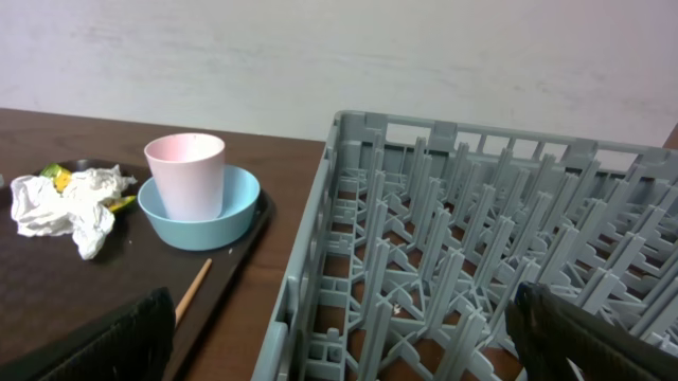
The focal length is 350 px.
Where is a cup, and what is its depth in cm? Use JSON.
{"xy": [182, 184], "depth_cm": 32.1}
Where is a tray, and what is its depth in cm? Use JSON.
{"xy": [59, 289], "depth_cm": 28.5}
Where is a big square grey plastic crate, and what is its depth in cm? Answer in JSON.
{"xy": [452, 262], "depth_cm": 24.0}
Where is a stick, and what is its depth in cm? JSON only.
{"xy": [194, 287], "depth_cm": 29.4}
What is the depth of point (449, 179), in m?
0.495
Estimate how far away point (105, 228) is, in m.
0.322
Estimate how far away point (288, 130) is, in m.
0.612
